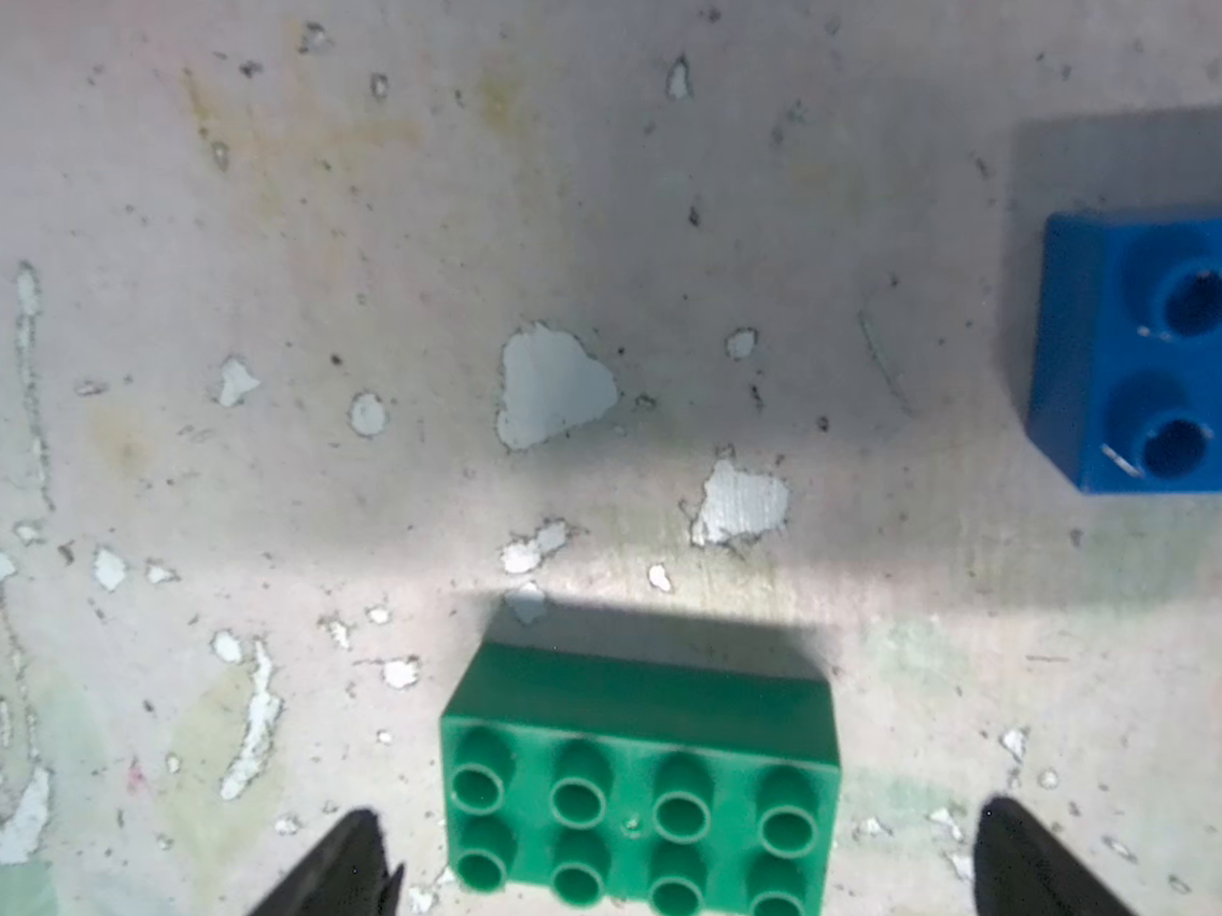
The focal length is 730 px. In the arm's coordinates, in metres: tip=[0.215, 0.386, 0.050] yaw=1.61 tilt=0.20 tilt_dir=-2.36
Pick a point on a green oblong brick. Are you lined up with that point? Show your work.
Green oblong brick: at (640, 803)
Where the gripper would land: (692, 693)
Gap right in the picture ~ -0.008 m
Gap up in the picture ~ -0.016 m
Picture right, in the arm's axes = (cos(yaw), sin(yaw)) = (cos(1.61), sin(1.61)) = (-0.039, 0.999)
Picture up, in the arm's axes = (-sin(yaw), cos(yaw)) = (-0.999, -0.039)
Move = gap right * picture right + gap up * picture up = -0.008 * (-0.039, 0.999) + (-0.016) * (-0.999, -0.039) = (0.016, -0.007) m
New position = tip + move = (0.215, 0.386) + (0.016, -0.007) = (0.231, 0.379) m
Length of the move = sqrt(0.016**2 + (-0.007)**2) = 0.017 m
Lined up (within 0.02 m)? 0.017 < 0.02, so yes
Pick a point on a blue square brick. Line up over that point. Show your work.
Blue square brick: at (1210, 349)
Where the gripper would land: (692, 693)
Gap right in the picture ~ 0.063 m
Gap up in the picture ~ 0.058 m
Picture right, in the arm's axes = (cos(yaw), sin(yaw)) = (cos(1.61), sin(1.61)) = (-0.039, 0.999)
Picture up, in the arm's axes = (-sin(yaw), cos(yaw)) = (-0.999, -0.039)
Move = gap right * picture right + gap up * picture up = 0.063 * (-0.039, 0.999) + 0.058 * (-0.999, -0.039) = (-0.060, 0.061) m
New position = tip + move = (0.215, 0.386) + (-0.060, 0.061) = (0.155, 0.447) m
Length of the move = sqrt((-0.060)**2 + 0.061**2) = 0.086 m
Lined up already (within 0.02 m)? 0.086 >= 0.02, so no
